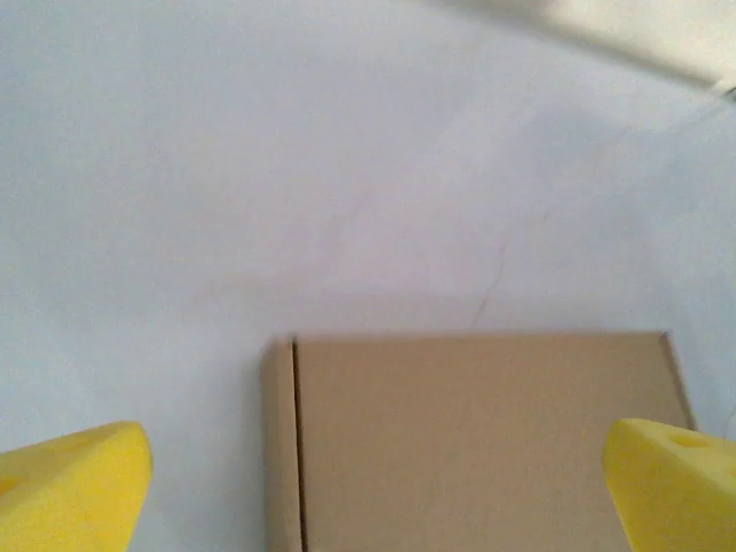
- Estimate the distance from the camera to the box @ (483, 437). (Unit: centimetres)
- 24 cm
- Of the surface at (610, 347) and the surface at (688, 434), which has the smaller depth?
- the surface at (688, 434)
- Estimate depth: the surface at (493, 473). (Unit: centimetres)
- 23 cm
